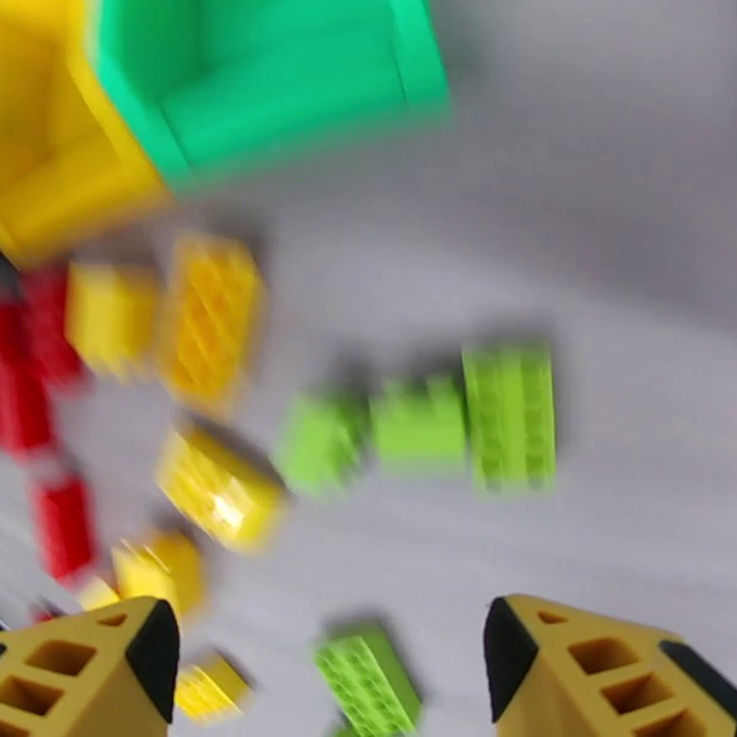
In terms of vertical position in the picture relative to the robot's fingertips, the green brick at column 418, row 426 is further up.
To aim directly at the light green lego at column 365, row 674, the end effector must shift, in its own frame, down.
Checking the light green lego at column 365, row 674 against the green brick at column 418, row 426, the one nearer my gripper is the green brick.
